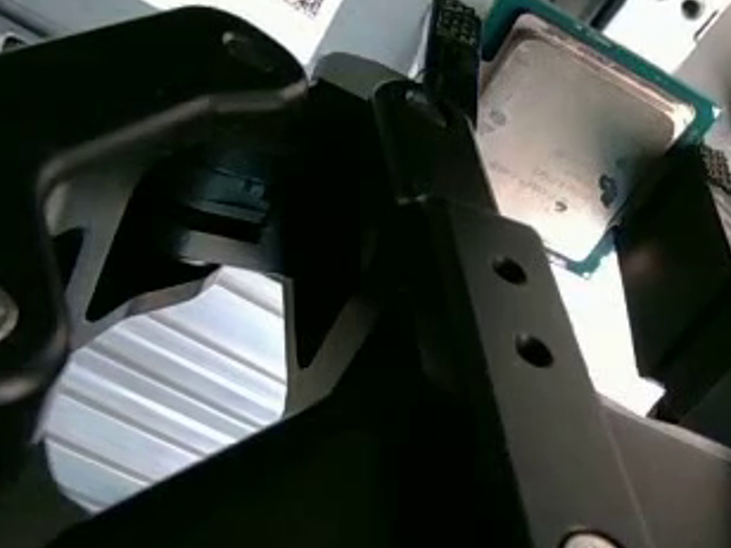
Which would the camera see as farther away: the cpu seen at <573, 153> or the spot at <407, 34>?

the spot at <407, 34>

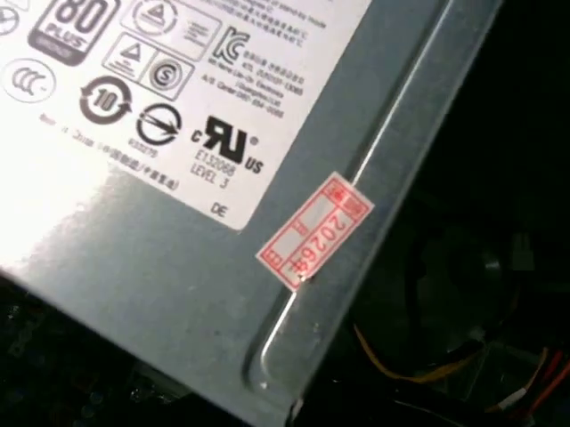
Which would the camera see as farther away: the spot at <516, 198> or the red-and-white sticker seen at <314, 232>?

the spot at <516, 198>

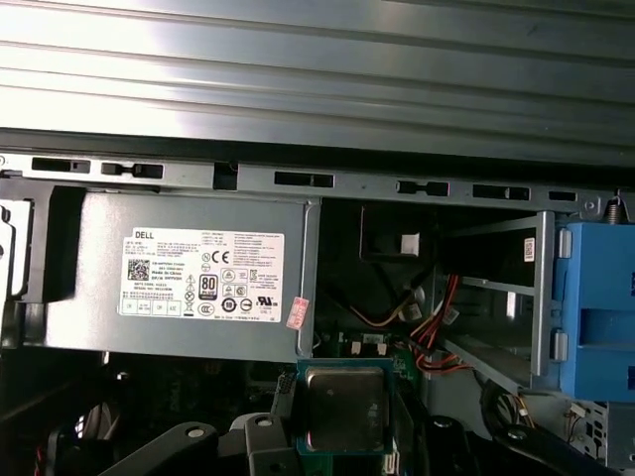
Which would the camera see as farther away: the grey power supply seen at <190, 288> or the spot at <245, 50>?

the spot at <245, 50>

